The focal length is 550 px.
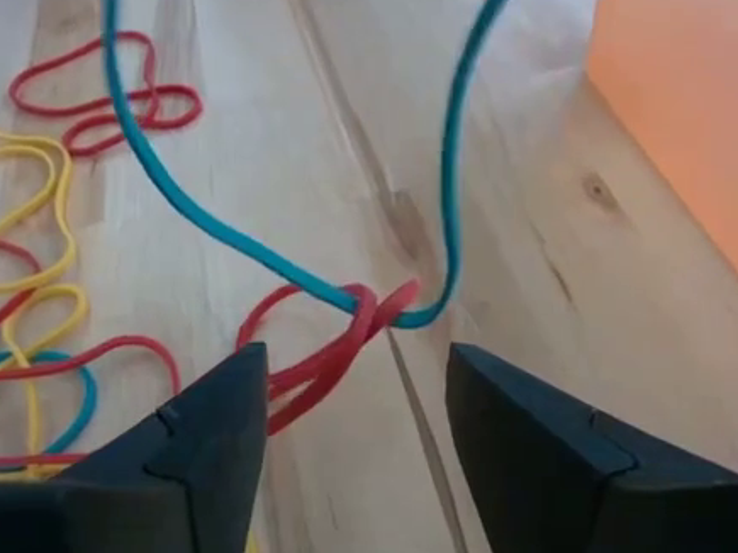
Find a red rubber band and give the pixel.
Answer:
[326,351]

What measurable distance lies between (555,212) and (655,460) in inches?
5.25

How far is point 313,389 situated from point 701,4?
5.97 inches

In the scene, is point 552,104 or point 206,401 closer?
point 206,401

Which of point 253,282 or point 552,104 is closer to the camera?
point 253,282

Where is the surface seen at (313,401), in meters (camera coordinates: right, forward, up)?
(-0.016, 0.153, -0.035)

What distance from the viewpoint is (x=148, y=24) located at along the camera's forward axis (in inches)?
10.64

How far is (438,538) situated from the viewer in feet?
0.438

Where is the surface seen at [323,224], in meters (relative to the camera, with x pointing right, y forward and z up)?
(-0.016, 0.191, 0.018)

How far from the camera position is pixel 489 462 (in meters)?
0.090

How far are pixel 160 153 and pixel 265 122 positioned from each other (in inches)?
1.73

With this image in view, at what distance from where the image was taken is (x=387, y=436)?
0.148 m

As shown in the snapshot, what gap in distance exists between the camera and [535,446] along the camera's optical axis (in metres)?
0.077

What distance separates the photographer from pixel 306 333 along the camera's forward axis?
0.545ft

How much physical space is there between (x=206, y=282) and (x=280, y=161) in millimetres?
59

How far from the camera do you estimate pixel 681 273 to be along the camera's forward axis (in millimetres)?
176

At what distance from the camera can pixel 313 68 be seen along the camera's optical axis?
0.242 metres

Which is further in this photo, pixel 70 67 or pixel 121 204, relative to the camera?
pixel 70 67
